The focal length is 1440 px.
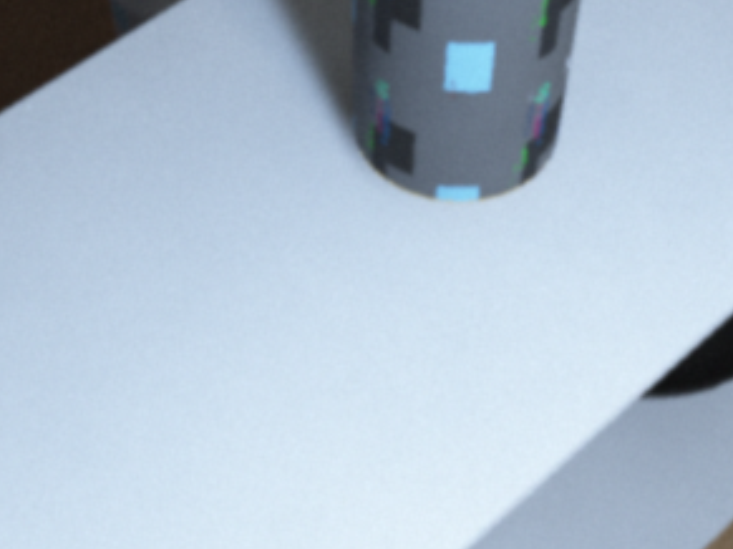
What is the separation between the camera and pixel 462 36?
1.289ft

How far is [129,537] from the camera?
0.39 metres

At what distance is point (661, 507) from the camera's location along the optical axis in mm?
664

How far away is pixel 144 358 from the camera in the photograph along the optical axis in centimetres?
42.1

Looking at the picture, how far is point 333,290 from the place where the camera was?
0.44 metres
